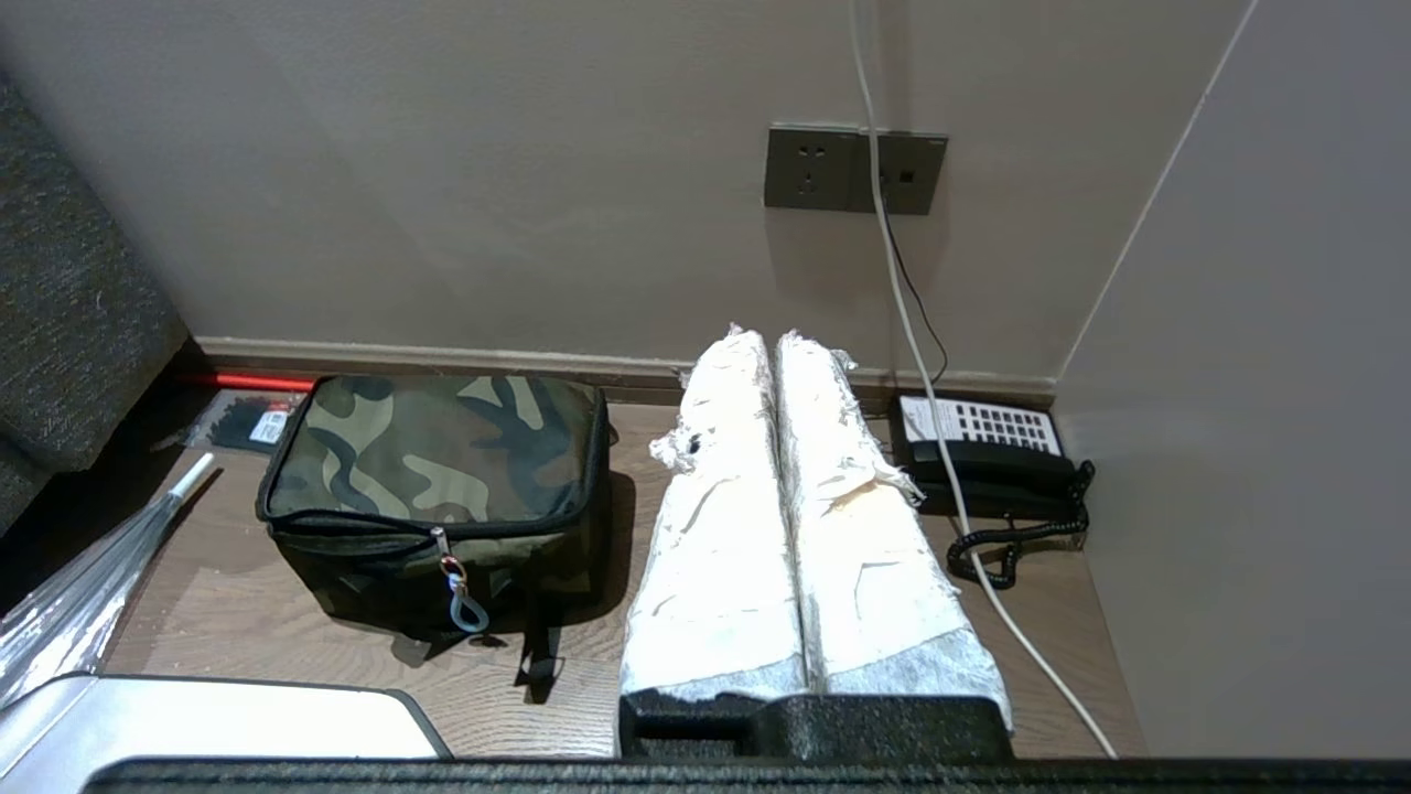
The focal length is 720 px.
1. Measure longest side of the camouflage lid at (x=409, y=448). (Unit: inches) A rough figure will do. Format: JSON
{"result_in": 12}
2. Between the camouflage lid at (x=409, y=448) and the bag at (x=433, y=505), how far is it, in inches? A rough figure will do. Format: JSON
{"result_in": 3}
